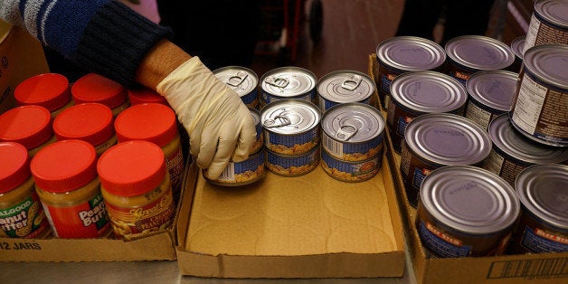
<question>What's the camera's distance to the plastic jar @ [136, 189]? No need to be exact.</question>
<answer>About 84 cm</answer>
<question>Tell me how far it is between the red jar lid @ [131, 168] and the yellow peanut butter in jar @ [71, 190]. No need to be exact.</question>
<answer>About 7 cm</answer>
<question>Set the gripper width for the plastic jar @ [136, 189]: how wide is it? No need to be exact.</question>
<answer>About 8 cm</answer>
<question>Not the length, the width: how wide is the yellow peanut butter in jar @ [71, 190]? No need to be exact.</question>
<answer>About 7 cm</answer>
